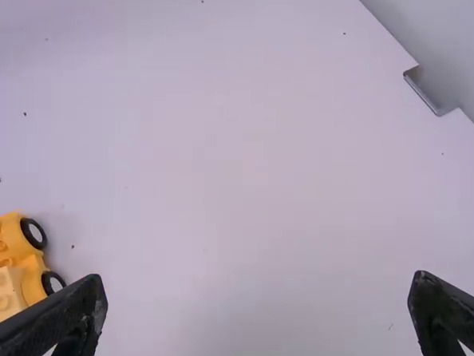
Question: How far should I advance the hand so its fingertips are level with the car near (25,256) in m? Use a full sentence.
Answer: Looking down the gripper's axis, the fingertips are behind the car near (25,256) by 0.109 m.

